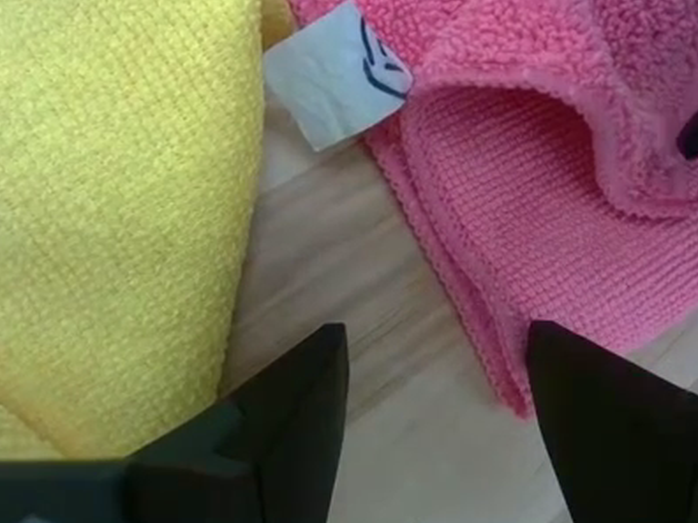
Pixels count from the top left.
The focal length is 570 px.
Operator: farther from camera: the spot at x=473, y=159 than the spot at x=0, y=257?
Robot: yes
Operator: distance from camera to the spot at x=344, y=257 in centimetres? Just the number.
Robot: 11.0
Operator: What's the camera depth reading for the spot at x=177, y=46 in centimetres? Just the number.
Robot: 8.4
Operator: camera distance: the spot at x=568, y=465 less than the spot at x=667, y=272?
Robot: yes
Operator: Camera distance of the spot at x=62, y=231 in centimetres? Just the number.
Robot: 8.1
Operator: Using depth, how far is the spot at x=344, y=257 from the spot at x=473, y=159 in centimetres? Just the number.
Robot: 3.3
